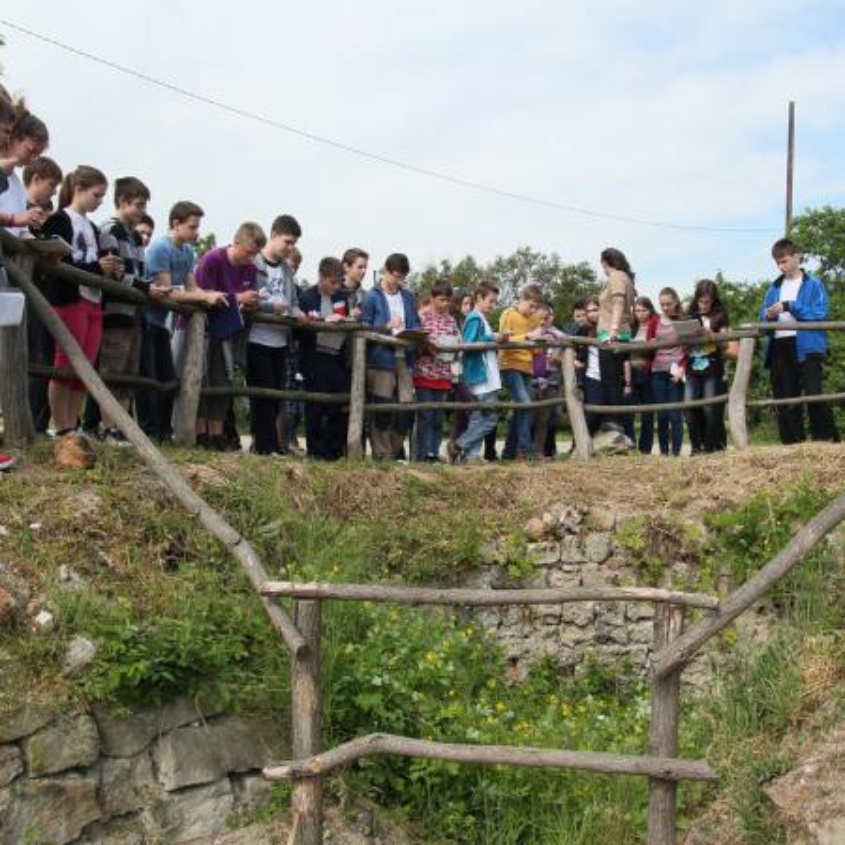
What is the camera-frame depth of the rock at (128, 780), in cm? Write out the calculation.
Opposite edges: (123, 757), (123, 815)
True size across the view ≈ 26.1 cm
Apparent size = 815 − 757 = 58 px
Focal length ≈ 1180 px
Distance = focal length × true size / apparent size = 1180 × 26.1 / 58 = 531.0 cm
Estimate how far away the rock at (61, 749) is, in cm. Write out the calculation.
Opposite edges: (24, 755), (98, 736)
True size across the view ≈ 33.1 cm
Apparent size = √((98 − 24)² + (755 − 736)²) = 76 px
Distance = focal length × true size / apparent size = 1180 × 33.1 / 76 = 513.9 cm
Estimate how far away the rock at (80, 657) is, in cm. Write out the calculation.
Opposite edges: (77, 634), (77, 673)
True size across the view ≈ 17.5 cm
Apparent size = 673 − 634 = 39 px
Distance = focal length × true size / apparent size = 1180 × 17.5 / 39 = 529.5 cm
